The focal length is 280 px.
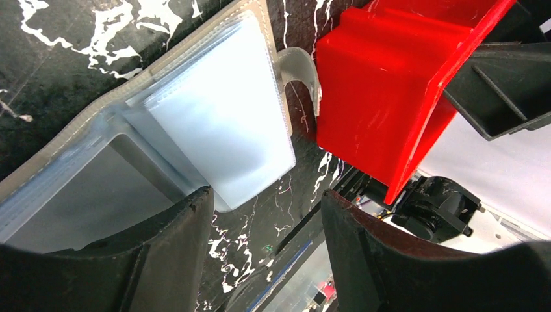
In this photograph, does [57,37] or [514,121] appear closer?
[57,37]

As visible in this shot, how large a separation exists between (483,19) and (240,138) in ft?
0.486

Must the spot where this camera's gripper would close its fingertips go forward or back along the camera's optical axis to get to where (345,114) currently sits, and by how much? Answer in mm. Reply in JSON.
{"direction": "forward", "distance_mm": 48}

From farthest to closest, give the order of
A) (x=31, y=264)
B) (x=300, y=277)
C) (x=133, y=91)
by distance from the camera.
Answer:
1. (x=300, y=277)
2. (x=133, y=91)
3. (x=31, y=264)

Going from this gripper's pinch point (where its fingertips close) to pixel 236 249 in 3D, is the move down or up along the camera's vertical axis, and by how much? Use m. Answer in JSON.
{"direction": "down", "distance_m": 0.061}

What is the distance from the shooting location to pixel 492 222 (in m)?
0.374

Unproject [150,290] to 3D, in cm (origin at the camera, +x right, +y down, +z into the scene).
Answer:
(-3.1, 3.4, 7.3)

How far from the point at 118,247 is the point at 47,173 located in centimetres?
4.6

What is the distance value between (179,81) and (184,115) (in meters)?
0.013

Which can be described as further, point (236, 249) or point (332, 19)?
point (236, 249)

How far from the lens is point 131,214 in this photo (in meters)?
0.132

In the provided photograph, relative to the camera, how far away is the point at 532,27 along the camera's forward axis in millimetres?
196

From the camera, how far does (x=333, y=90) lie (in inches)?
7.58

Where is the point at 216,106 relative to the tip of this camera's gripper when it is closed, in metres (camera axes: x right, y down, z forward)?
(-0.020, -0.039, -0.033)

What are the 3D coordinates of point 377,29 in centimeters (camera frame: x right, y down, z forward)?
(6.5, -7.8, 16.8)

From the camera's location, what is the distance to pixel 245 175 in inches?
6.07

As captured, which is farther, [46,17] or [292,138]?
[292,138]

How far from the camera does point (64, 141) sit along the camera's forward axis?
93mm

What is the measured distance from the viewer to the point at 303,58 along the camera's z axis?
0.158 m

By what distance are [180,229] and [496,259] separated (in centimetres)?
8.5

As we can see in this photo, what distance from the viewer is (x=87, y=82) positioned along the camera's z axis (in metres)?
0.091

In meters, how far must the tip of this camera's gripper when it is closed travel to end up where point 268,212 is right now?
0.110

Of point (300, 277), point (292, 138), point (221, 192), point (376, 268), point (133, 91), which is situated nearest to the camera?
point (376, 268)

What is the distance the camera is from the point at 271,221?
0.886 ft

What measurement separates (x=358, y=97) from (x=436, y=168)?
0.653 m

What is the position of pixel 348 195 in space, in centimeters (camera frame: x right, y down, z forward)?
(12.0, 5.6, 43.0)

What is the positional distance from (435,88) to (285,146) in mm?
83
